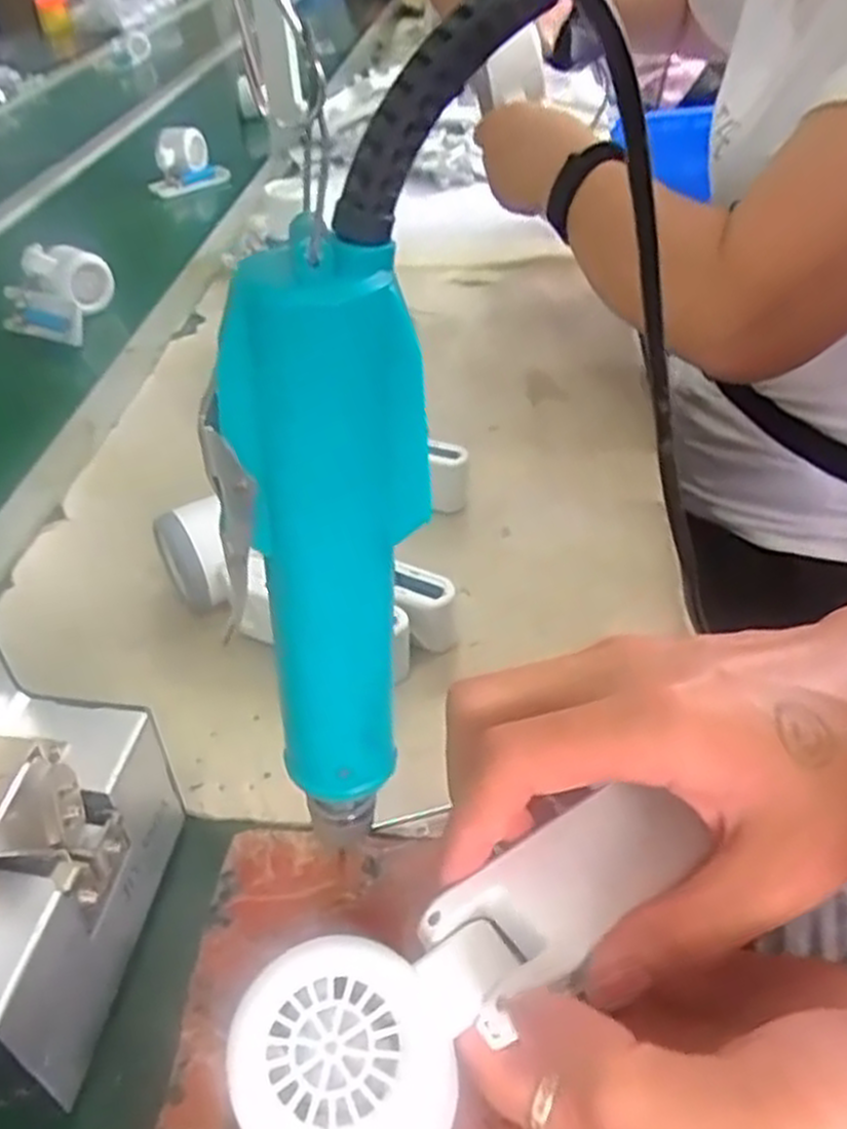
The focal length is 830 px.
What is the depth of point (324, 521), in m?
0.196
